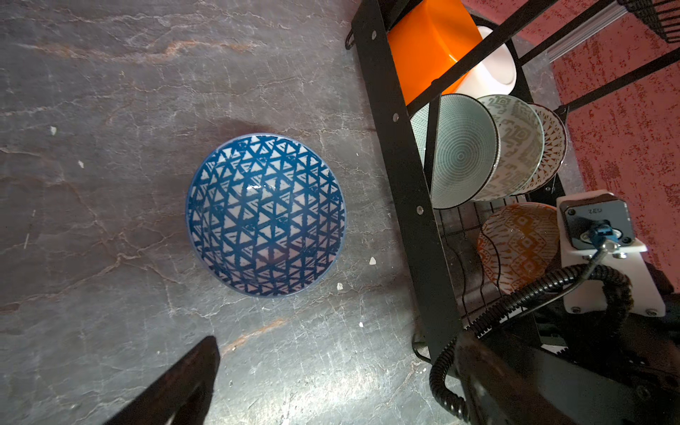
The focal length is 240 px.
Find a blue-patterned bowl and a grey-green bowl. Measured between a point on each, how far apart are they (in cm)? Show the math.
Blue-patterned bowl: pixel (266, 215), depth ≈ 22.3 cm
Grey-green bowl: pixel (459, 151), depth ≈ 25.8 cm
Gap across the image ≈ 20.8 cm
Depth gap = 25.8 − 22.3 = 3.5 cm
Straight-line distance = √(gap across the image² + depth gap²) = √(20.8² + 3.5²) = 21.1 cm
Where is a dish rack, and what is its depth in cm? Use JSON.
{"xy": [401, 165], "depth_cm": 25.4}
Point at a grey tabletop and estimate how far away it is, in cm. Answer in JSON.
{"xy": [92, 184], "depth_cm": 18.1}
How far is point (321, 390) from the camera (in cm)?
22.0
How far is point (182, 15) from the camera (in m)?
0.238
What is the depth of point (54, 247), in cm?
16.5
